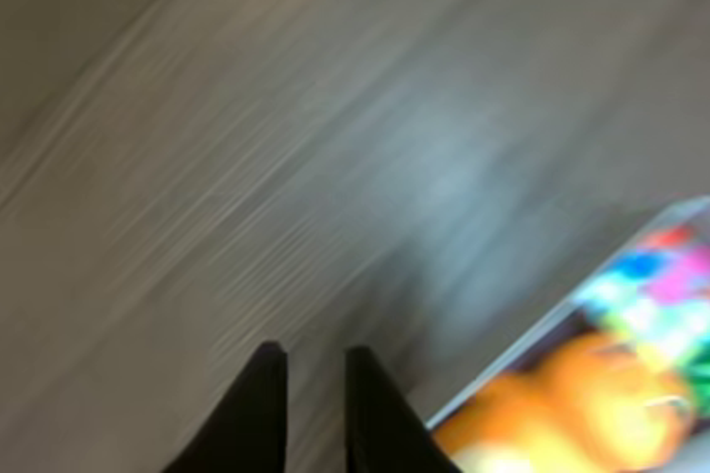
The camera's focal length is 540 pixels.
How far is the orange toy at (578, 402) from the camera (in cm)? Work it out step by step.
True size ≈ 11.1 cm
Edge pixels: (468, 402), (690, 402)
Size in pixels = 690 − 468 = 222 px
Distance from the camera = focal length × true size ÷ size in pixels = 540 × 11.1 ÷ 222 = 27.0 cm
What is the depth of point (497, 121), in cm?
35.1
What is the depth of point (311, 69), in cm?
37.8
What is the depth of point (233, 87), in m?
0.384
